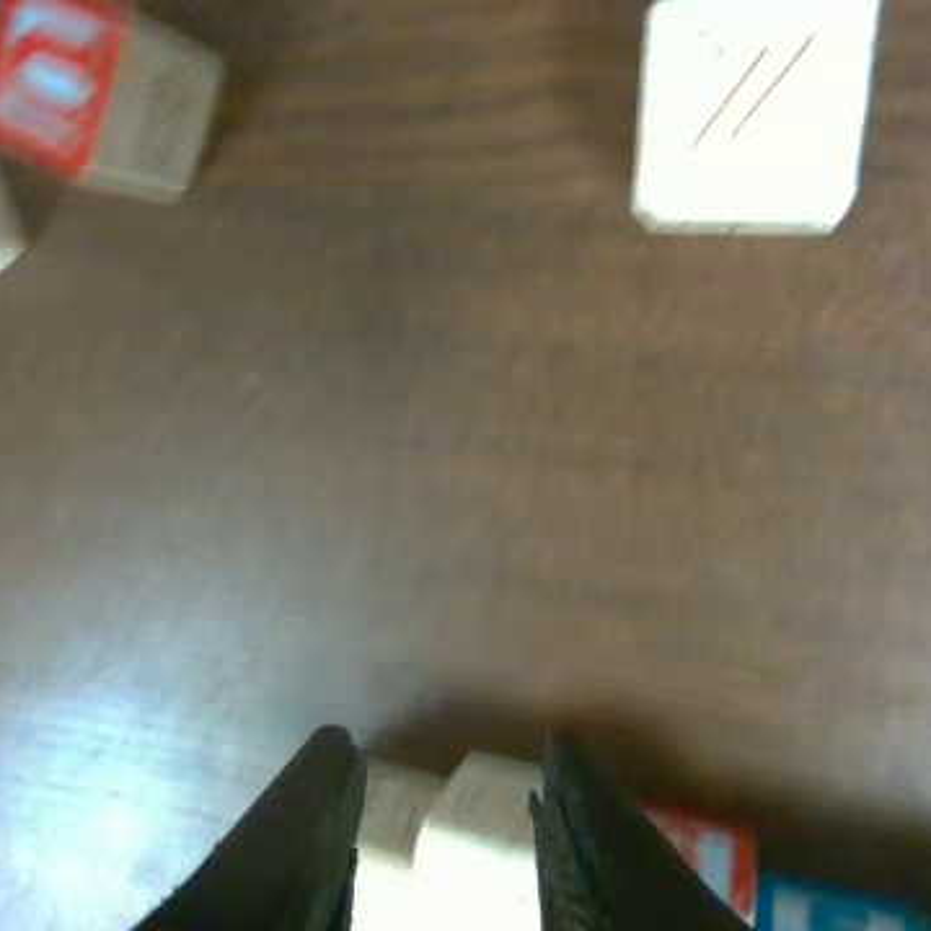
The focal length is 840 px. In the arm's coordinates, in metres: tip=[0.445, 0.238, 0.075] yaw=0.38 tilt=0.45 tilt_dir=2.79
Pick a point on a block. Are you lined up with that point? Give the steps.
Block: at (102, 81)
Where the gripper would land: (581, 586)
Gap right in the picture ≈ -0.086 m
Gap up in the picture ≈ 0.097 m
Picture right, in the arm's axes = (cos(yaw), sin(yaw)) = (cos(0.38), sin(0.38)) = (0.929, 0.371)
Picture up, in the arm's axes = (-sin(yaw), cos(yaw)) = (-0.371, 0.929)
Move = gap right * picture right + gap up * picture up = -0.086 * (0.929, 0.371) + 0.097 * (-0.371, 0.929) = (-0.116, 0.058) m
New position = tip + move = (0.445, 0.238) + (-0.116, 0.058) = (0.329, 0.296) m
Length of the move = sqrt((-0.116)^2 + 0.058^2) = 0.130 m
Lined up (within 0.02 m)? 0.130 >= 0.02, so no
